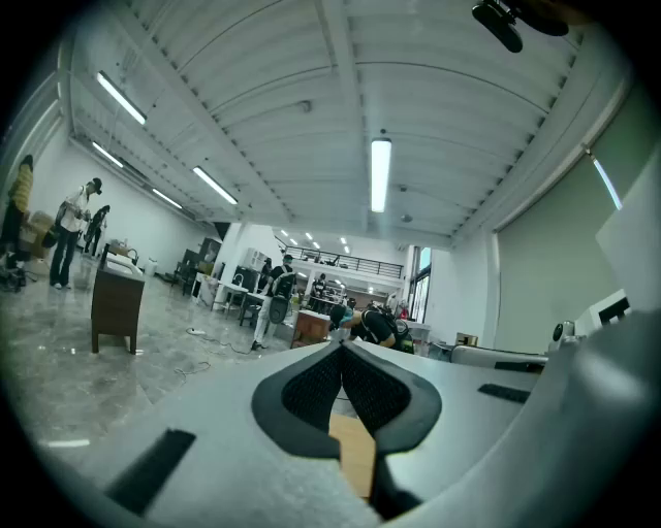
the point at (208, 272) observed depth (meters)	4.05
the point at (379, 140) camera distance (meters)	1.18
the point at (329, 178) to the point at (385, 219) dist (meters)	1.36
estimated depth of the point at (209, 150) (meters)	1.89
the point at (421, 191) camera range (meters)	2.02
